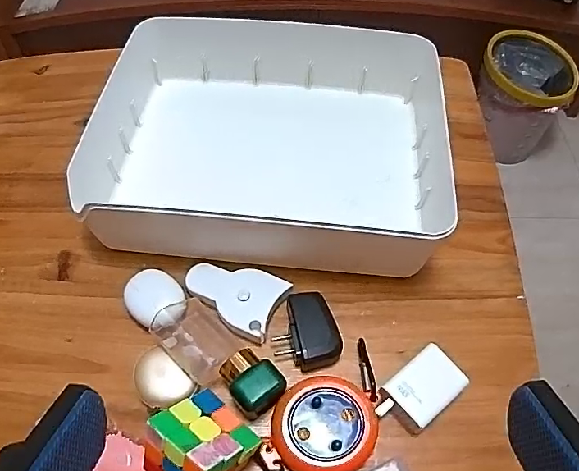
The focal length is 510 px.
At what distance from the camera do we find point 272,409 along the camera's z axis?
1.228ft

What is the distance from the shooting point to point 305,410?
0.346 m

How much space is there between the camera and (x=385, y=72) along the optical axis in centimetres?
51.8

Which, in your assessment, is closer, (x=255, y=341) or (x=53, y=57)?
(x=255, y=341)

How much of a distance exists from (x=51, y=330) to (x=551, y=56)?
1.304 m

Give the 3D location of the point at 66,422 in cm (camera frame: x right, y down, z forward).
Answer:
(-4.5, 3.7, 8.9)

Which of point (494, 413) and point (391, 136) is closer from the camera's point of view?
point (494, 413)

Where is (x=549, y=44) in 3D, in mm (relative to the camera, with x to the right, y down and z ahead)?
(690, -514, 1157)

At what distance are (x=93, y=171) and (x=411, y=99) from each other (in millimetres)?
340

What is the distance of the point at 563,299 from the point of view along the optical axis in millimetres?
1127

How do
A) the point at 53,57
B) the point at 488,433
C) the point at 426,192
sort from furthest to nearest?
the point at 53,57 → the point at 426,192 → the point at 488,433

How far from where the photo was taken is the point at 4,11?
3.725 ft

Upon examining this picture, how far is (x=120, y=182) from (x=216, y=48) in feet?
0.577

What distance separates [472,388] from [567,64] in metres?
1.117

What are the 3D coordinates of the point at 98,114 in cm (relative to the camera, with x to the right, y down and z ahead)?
(-17.3, -10.9, 42.5)

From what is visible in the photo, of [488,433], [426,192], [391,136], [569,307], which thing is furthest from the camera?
[569,307]

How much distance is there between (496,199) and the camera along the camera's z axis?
1.579 feet

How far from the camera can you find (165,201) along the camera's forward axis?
0.470 meters

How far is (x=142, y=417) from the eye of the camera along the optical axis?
36.9cm

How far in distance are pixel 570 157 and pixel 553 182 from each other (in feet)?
0.458

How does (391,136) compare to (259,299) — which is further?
(391,136)

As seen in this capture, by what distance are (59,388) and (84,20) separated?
3.533 ft

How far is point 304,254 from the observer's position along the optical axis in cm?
40.1
